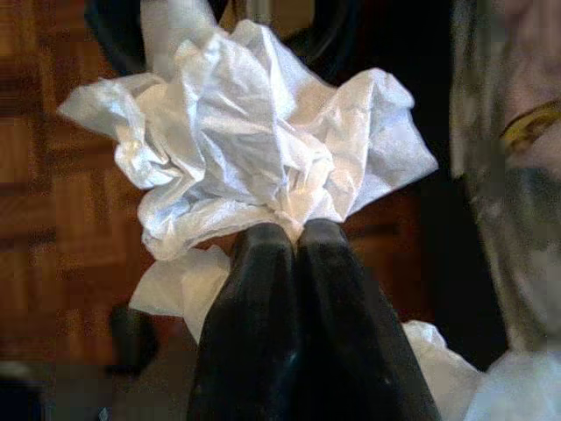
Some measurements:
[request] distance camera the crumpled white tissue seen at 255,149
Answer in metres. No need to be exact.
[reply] 0.10 metres
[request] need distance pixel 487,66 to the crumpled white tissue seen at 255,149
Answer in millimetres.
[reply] 363 millimetres
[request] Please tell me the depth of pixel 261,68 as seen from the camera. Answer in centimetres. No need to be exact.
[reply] 9 centimetres
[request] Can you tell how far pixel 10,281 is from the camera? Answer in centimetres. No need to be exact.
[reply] 69 centimetres
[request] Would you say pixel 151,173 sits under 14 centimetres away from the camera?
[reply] Yes
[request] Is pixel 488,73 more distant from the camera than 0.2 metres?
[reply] Yes
